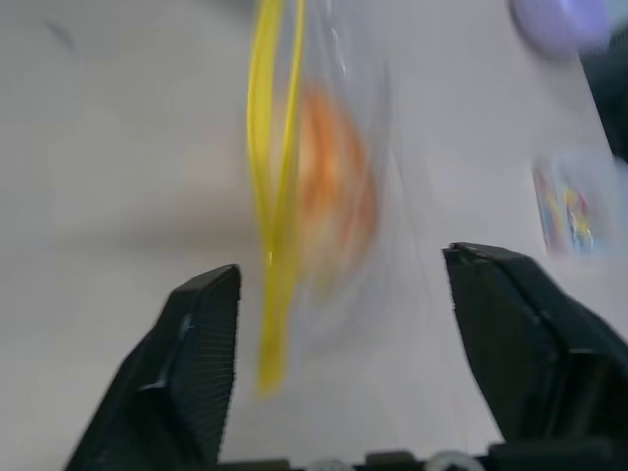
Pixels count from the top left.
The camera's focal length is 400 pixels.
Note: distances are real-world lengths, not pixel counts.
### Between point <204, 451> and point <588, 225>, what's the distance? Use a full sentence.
A string stretched from point <204, 451> to point <588, 225> would measure 0.472 m.

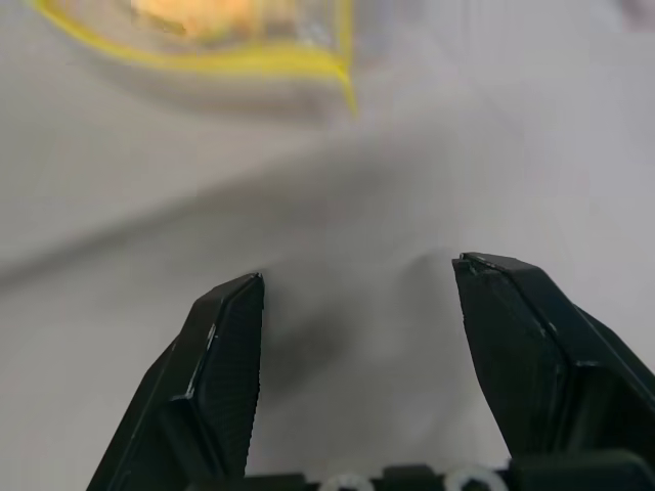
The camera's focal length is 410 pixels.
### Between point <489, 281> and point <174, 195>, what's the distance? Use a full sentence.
A string stretched from point <489, 281> to point <174, 195> would measure 0.085 m.

